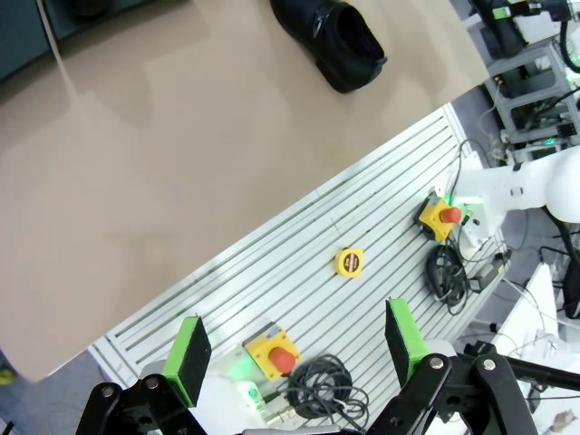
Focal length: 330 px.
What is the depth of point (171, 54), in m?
0.411
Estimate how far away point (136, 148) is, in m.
0.394
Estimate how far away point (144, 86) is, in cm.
39.7
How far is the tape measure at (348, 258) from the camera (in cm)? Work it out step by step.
Actual span ~ 5.7 cm
Endpoints: (348, 248), (348, 276)
Apparent span = 276 - 248 = 28 px
Depth = focal length * actual span / apparent span = 330 * 5.7 / 28 = 67.2 cm
